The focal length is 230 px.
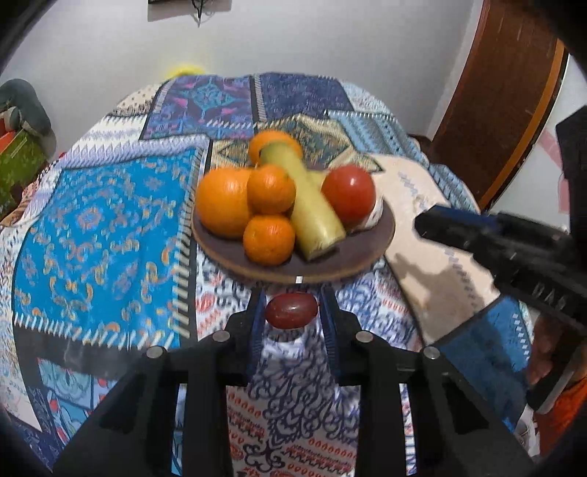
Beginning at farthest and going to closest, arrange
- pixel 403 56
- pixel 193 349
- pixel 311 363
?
pixel 403 56 → pixel 311 363 → pixel 193 349

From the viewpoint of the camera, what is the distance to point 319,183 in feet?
0.67

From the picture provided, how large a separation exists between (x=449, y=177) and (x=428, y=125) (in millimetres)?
1974

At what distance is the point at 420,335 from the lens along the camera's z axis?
15.6cm

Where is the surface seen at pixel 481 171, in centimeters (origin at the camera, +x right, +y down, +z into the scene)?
(151.8, -52.4, 130.2)

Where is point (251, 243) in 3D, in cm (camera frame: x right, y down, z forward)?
(-2.9, 0.5, 15.0)

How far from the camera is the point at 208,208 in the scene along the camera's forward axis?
0.16 meters

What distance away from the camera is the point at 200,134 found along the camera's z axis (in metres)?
0.30

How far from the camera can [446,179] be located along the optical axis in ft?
1.02

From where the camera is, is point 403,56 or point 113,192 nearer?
point 113,192

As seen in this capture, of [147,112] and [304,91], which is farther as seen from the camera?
[304,91]

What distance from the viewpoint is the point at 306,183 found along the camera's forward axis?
17.2cm

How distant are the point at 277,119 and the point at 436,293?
366mm

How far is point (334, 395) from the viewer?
4.91 inches

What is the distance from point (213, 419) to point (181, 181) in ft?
0.76

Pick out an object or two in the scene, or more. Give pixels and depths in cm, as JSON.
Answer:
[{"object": "small dark-red fruit", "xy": [292, 311], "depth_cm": 11.1}, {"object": "yellow-green stalk", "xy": [312, 213], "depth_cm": 16.0}, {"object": "red tomato", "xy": [349, 193], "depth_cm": 17.0}, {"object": "brown plate", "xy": [228, 253], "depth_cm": 16.5}]

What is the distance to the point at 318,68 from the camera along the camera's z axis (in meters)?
1.05

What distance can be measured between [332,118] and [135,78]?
1.09m
